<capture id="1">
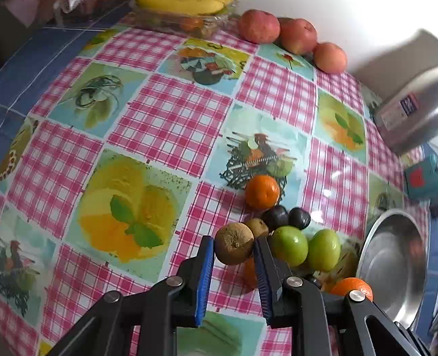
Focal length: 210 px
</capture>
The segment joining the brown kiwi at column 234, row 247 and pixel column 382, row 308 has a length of 31.4 centimeters.
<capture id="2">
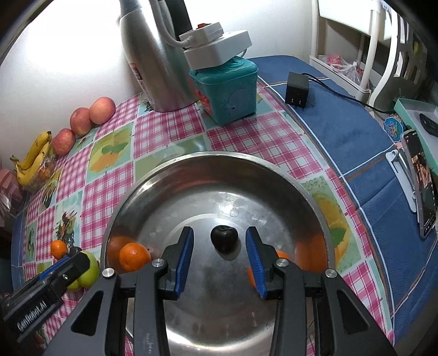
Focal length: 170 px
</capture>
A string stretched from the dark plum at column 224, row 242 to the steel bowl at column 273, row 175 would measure 7.7 centimeters.
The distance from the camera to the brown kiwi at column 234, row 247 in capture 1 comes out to 11.1 centimeters.
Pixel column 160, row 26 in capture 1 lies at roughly 29.2 centimeters from the camera.
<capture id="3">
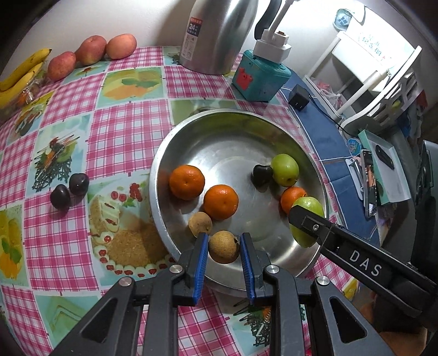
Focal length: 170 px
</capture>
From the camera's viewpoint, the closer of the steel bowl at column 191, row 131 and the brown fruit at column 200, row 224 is the brown fruit.
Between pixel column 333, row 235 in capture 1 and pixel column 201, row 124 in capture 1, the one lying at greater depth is pixel column 201, row 124 in capture 1.
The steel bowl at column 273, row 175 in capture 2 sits 15.4 centimeters from the camera.
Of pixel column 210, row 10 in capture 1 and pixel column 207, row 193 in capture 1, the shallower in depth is pixel column 207, row 193 in capture 1.
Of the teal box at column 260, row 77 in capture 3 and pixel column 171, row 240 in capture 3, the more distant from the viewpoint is the teal box at column 260, row 77 in capture 3.
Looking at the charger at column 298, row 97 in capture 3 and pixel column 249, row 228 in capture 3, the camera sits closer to pixel column 249, row 228 in capture 3.
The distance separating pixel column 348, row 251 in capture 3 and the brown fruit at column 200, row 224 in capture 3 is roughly 12.6 centimeters.
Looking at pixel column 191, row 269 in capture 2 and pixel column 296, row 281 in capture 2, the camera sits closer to pixel column 296, row 281 in capture 2.
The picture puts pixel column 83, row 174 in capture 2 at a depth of 25.1 centimeters.
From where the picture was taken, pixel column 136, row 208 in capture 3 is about 16.2 centimeters away.
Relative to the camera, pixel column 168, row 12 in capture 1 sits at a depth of 25.6 centimeters.
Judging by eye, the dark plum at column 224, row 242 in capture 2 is 14.4 centimeters from the camera.
